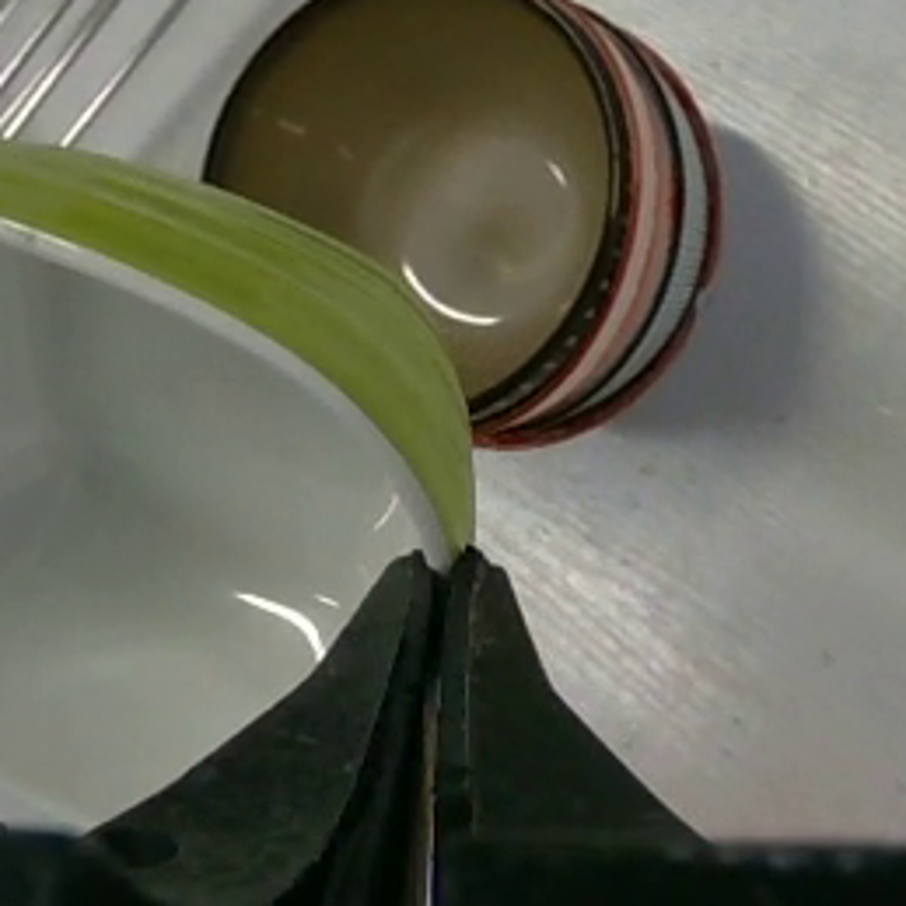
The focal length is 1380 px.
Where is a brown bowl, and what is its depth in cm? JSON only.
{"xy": [470, 169], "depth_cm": 37.0}
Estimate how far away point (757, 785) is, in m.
0.388
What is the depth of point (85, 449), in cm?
20.6
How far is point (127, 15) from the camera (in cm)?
50.1
